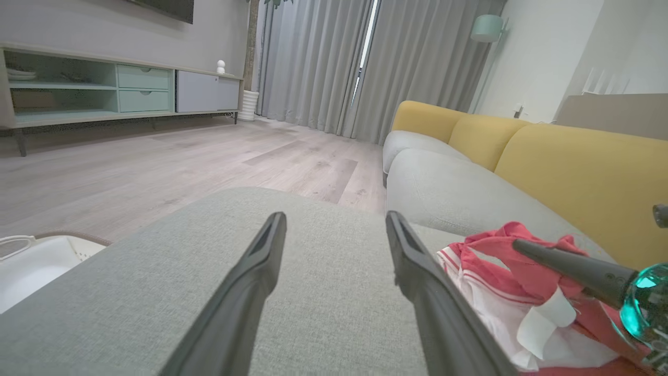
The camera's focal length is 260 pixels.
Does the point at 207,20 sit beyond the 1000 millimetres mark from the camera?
Yes
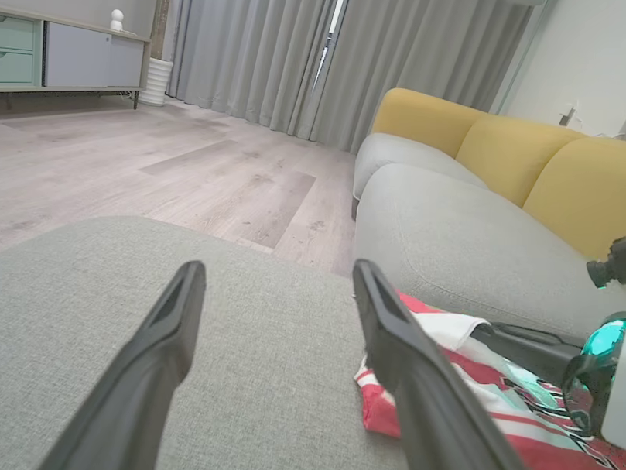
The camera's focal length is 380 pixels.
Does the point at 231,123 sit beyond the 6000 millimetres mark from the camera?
No
